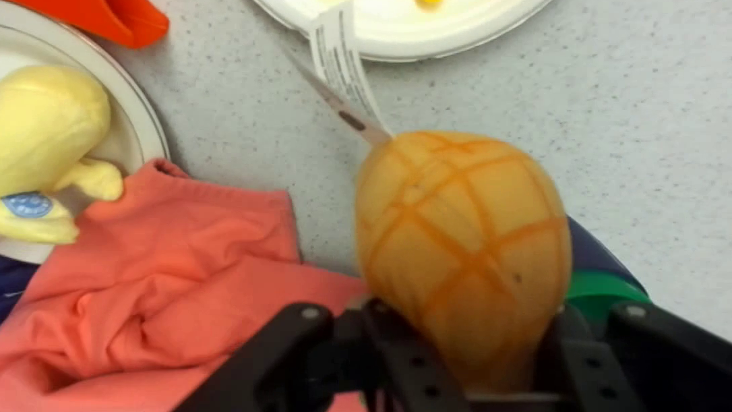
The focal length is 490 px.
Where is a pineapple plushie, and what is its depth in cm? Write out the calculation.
Location: (464, 250)
Edge pixels: (360, 262), (571, 262)
Apparent span = 571 − 360 = 211 px
True span ≈ 5.4 cm
Distance from the camera = focal length × true span / apparent span = 490 × 5.4 / 211 = 12.5 cm
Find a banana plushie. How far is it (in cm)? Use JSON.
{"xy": [9, 142], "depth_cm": 20.8}
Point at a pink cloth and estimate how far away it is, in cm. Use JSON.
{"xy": [143, 324], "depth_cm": 28.8}
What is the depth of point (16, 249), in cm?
28.6
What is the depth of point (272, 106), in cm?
25.8
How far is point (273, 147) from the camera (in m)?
0.272
